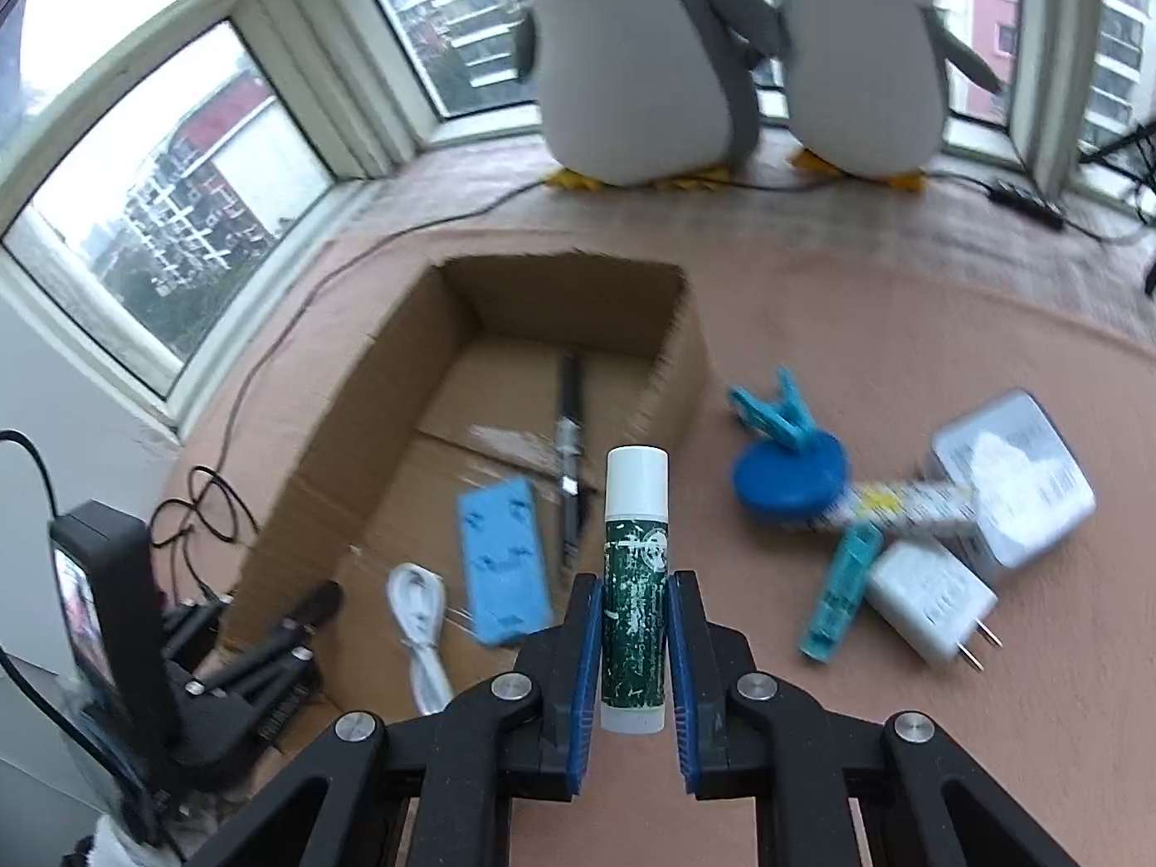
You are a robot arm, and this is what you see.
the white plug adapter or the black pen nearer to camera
white plug adapter
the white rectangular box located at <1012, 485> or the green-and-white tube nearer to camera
green-and-white tube
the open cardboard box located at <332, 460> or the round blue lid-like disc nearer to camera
round blue lid-like disc
